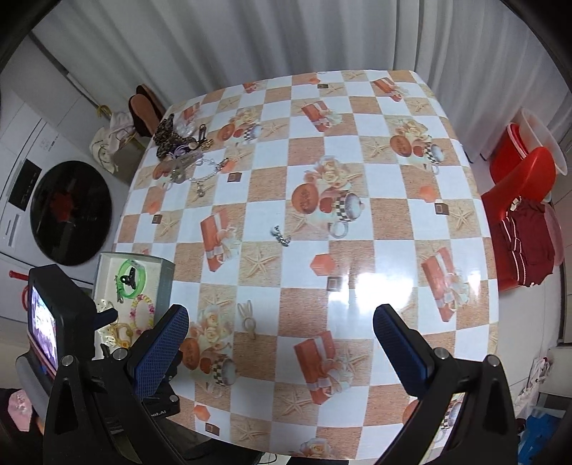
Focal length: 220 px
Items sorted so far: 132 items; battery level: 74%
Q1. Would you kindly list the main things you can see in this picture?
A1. I can see a patterned table with small items on it, an open box of colourful loops, a washing machine, a red chair with dark red fabric on it, pale curtains and a black gripper.

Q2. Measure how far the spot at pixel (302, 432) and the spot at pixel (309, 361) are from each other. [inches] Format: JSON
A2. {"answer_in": 4.5}

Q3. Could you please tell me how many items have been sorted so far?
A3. So far, 132 items have been sorted.

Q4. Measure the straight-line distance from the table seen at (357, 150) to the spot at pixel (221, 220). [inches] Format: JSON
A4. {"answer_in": 10.2}

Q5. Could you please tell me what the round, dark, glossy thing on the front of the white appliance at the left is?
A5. A washing machine door

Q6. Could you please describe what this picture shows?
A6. Seen from above, a black gripper reaches over a checked table decorated with starfish, cups and flowers, with a few small items lying on it and household things around it.

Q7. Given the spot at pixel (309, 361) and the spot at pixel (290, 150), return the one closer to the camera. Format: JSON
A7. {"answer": "spot at pixel (309, 361)"}

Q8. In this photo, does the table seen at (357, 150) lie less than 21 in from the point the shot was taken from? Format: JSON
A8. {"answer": true}

